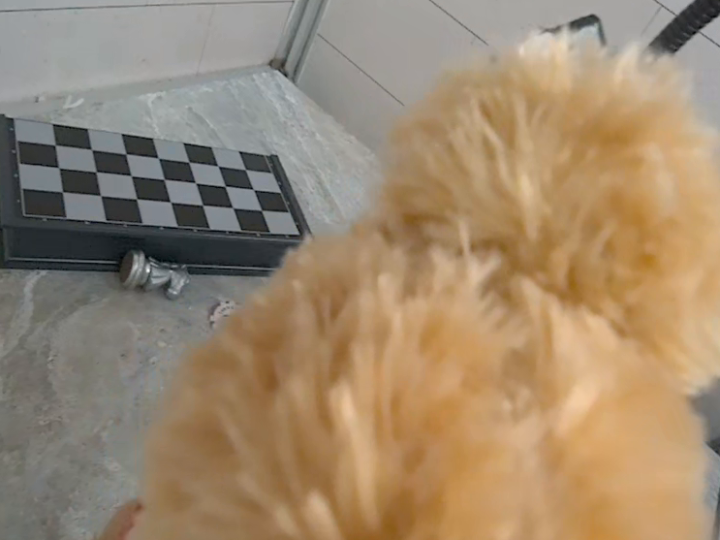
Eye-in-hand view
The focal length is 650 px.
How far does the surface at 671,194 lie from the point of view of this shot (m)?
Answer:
Close to 0.077 metres.
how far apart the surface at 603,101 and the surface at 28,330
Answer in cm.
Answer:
My estimate is 45.6 centimetres.
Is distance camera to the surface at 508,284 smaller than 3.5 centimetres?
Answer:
No
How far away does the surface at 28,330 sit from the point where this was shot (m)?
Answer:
The camera is 0.455 metres from the surface at 28,330.
